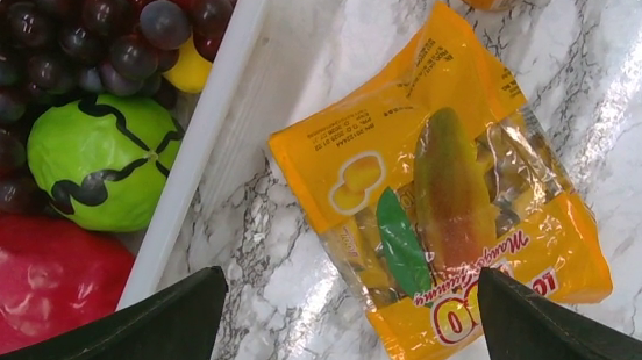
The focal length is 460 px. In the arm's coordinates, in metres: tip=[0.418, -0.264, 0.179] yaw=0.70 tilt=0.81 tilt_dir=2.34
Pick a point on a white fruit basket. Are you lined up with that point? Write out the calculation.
White fruit basket: pixel (200, 134)
Going straight down, the gripper lands at: (369, 246)
Error right in the picture ≈ -0.071 m
Error up in the picture ≈ 0.054 m
Picture right, in the arm's axes = (cos(yaw), sin(yaw)) = (cos(0.70), sin(0.70)) = (0.765, 0.644)
Picture up, in the arm's axes = (-sin(yaw), cos(yaw)) = (-0.644, 0.765)
Move = error right × picture right + error up × picture up = -0.071 × (0.765, 0.644) + 0.054 × (-0.644, 0.765) = (-0.089, -0.004) m
New position = tip + move = (0.418, -0.264) + (-0.089, -0.004) = (0.329, -0.268) m
Distance to move = √((-0.089)² + (-0.004)²) = 0.089 m
Lined up (within 0.02 m)? 0.089 ≥ 0.02, so no
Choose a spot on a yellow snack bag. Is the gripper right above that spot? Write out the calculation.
Yellow snack bag: pixel (428, 180)
Going straight down, the gripper lands at: (369, 246)
Error right in the picture ≈ 0.030 m
Error up in the picture ≈ 0.032 m
Picture right, in the arm's axes = (cos(yaw), sin(yaw)) = (cos(0.70), sin(0.70)) = (0.765, 0.644)
Picture up, in the arm's axes = (-sin(yaw), cos(yaw)) = (-0.644, 0.765)
Move = error right × picture right + error up × picture up = 0.030 × (0.765, 0.644) + 0.032 × (-0.644, 0.765) = (0.002, 0.044) m
New position = tip + move = (0.418, -0.264) + (0.002, 0.044) = (0.420, -0.220) m
Distance to move = √(0.002² + 0.044²) = 0.044 m
Lined up (within 0.02 m)? 0.044 ≥ 0.02, so no
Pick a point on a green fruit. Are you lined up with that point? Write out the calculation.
Green fruit: pixel (100, 151)
Going straight down, the gripper lands at: (369, 246)
Error right in the picture ≈ -0.132 m
Error up in the picture ≈ 0.048 m
Picture right, in the arm's axes = (cos(yaw), sin(yaw)) = (cos(0.70), sin(0.70)) = (0.765, 0.644)
Picture up, in the arm's axes = (-sin(yaw), cos(yaw)) = (-0.644, 0.765)
Move = error right × picture right + error up × picture up = -0.132 × (0.765, 0.644) + 0.048 × (-0.644, 0.765) = (-0.132, -0.048) m
New position = tip + move = (0.418, -0.264) + (-0.132, -0.048) = (0.286, -0.312) m
Distance to move = √((-0.132)² + (-0.048)²) = 0.140 m
Lined up (within 0.02 m)? 0.140 ≥ 0.02, so no
